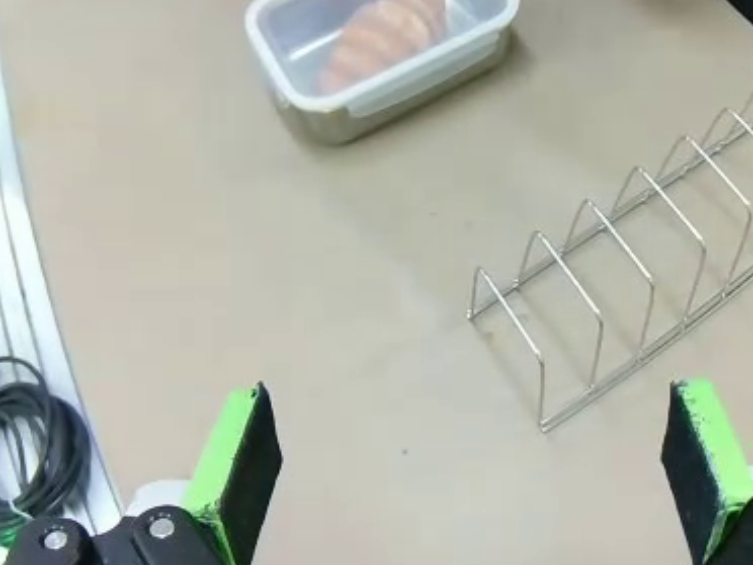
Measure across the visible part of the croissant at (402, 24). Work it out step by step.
Real span ≈ 9.5 cm
Opposite edges: (329, 58), (443, 6)
Span in pixels = sqrt((443 - 329)^2 + (58 - 6)^2) = 125 px
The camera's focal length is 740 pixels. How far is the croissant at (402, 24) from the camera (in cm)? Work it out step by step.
Distance from the camera = focal length * real span / span in pixels = 740 * 9.5 / 125 = 56.2 cm
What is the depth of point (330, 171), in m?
0.543
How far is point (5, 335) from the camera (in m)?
0.665
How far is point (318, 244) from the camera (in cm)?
51.2
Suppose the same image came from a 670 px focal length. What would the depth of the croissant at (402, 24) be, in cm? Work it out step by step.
Distance from the camera = focal length * real span / span in pixels = 670 * 9.5 / 125 = 50.9 cm
